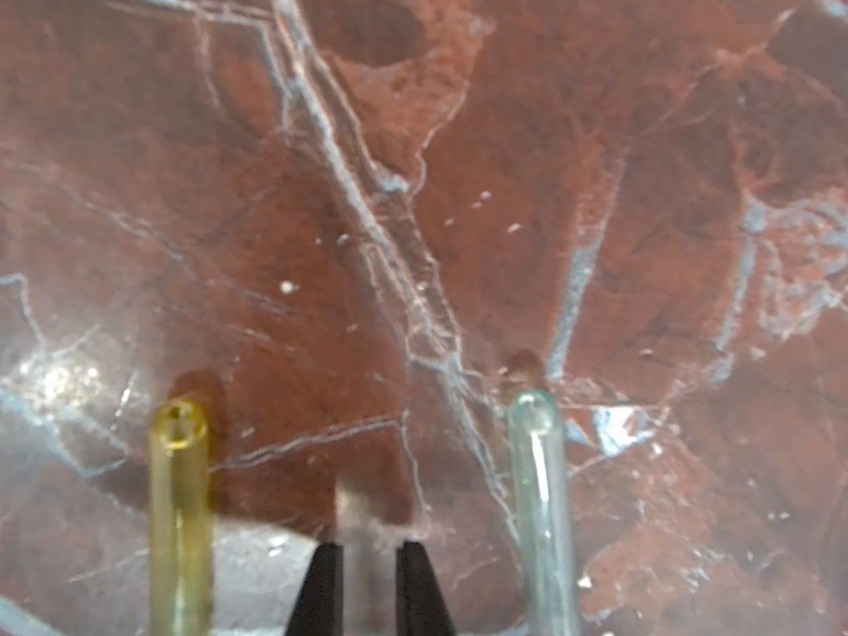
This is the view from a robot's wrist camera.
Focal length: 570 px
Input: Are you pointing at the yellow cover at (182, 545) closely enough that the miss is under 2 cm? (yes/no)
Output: No
